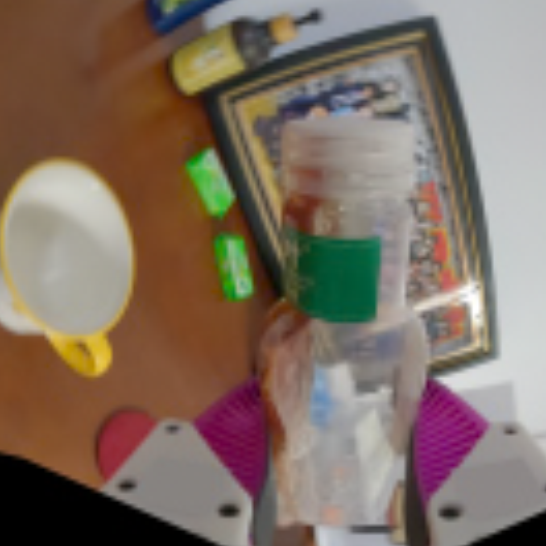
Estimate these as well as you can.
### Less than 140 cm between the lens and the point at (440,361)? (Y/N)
Y

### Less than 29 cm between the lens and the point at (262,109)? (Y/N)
N

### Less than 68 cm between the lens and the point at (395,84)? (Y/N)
Y

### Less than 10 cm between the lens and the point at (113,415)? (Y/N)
N

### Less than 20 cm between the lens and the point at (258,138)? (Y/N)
N

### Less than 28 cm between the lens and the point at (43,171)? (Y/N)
Y

